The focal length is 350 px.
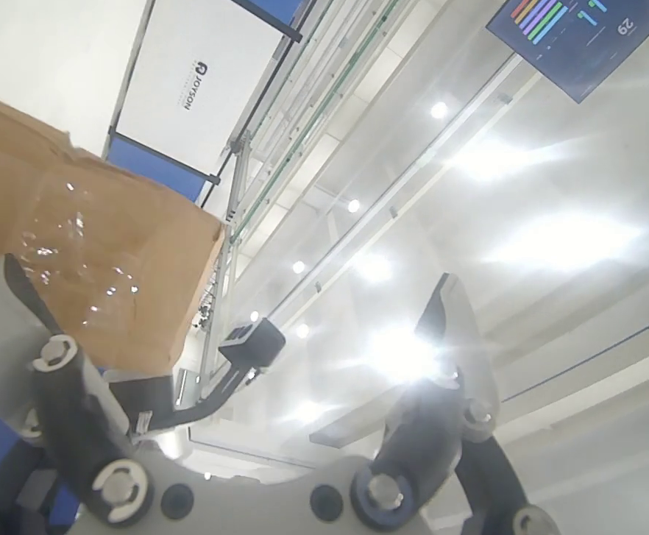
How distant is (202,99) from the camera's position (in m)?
2.803

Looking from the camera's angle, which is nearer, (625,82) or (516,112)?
(625,82)

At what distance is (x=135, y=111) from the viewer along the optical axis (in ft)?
9.192

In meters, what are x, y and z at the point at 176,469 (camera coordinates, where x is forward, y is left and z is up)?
(0.061, 0.027, -0.037)

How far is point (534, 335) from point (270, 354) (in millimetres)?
5037

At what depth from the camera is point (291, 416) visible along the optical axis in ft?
21.149

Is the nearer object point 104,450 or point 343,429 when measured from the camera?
point 104,450

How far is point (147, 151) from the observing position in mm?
3040

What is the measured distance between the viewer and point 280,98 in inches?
216.56

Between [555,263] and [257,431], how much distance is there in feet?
17.279

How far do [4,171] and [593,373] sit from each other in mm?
4804

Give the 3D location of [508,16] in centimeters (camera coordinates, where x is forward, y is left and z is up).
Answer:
(257.6, -128.9, 174.8)

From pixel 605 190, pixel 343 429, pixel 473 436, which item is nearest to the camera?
pixel 473 436

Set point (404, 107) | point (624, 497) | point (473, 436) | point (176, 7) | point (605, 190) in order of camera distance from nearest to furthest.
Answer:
point (473, 436) < point (176, 7) < point (624, 497) < point (605, 190) < point (404, 107)

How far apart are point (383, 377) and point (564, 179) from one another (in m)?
3.497

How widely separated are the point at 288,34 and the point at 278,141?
3.300 meters

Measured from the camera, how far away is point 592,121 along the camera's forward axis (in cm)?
396.9

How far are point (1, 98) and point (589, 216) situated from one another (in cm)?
502.0

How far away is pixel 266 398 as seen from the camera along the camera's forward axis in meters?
6.616

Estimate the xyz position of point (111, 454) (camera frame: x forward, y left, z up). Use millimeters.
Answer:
(62, 41, -37)

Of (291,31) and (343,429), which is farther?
(343,429)

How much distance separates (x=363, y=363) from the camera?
5.852 meters

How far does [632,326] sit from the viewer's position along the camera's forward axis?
3880mm
